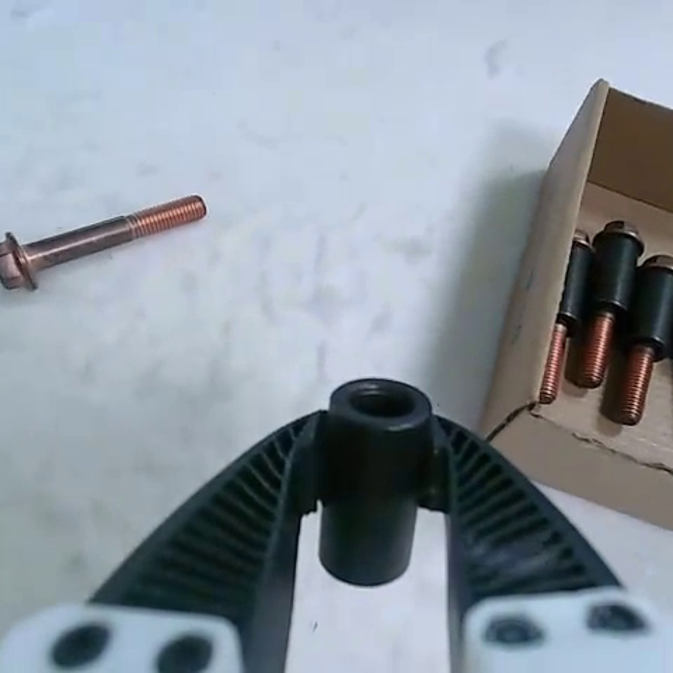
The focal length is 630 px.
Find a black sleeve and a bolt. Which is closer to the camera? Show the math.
Black sleeve: pixel (368, 481), depth ≈ 12.2 cm
Bolt: pixel (93, 239), depth ≈ 22.5 cm
Depths: 12.2 < 22.5
Answer: black sleeve
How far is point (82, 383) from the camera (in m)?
0.209
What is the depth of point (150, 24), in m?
0.303
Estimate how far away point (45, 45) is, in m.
0.284
